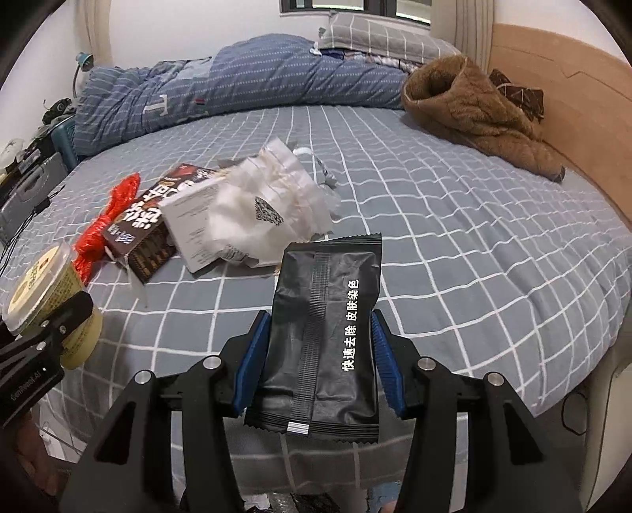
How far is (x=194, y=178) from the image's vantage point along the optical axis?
0.822ft

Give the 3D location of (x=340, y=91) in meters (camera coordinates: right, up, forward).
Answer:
(0.063, 0.571, 0.697)

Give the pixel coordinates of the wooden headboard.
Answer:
(572, 91)

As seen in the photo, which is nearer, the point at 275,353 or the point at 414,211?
the point at 275,353

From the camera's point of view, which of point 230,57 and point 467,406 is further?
point 230,57

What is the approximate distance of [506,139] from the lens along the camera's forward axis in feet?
1.38

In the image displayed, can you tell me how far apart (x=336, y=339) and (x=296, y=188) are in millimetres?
146

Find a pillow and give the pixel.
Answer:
[383,38]

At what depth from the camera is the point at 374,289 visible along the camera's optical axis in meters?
0.12

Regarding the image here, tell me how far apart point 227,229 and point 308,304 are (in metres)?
0.11

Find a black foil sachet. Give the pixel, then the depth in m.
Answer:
[327, 327], 0.110 m

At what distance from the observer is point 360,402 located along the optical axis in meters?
0.09

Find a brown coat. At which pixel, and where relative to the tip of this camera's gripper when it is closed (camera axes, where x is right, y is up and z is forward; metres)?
(474,106), offset (0.355, 0.390, 0.275)

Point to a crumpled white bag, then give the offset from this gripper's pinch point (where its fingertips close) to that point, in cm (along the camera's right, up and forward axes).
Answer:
[264, 208], offset (-4.6, 7.5, 5.5)

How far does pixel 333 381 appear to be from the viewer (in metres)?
0.09

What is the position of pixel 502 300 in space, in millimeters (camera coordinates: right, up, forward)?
(170, -41, 181)

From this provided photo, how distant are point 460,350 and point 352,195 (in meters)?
0.22

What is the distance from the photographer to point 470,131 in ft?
1.47

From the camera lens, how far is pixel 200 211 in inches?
7.48

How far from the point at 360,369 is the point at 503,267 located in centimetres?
21.6

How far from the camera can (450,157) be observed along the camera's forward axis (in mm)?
402

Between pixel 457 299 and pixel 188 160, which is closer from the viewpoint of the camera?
pixel 457 299

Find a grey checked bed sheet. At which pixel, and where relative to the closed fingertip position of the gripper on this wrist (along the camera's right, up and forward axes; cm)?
(454, 236), offset (15.0, 6.1, 12.0)
